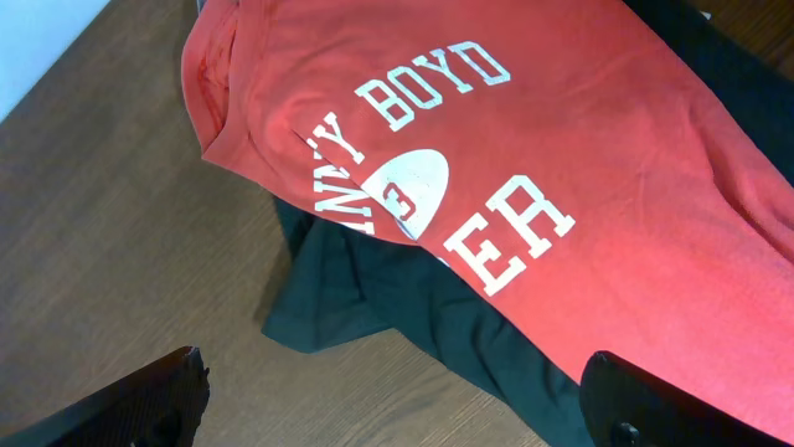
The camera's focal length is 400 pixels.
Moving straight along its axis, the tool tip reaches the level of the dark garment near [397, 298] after 180 mm.
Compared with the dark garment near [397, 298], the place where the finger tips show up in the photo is lower.
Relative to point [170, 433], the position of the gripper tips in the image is higher.
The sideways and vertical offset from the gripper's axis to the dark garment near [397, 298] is 2 mm to the right and 107 mm down.
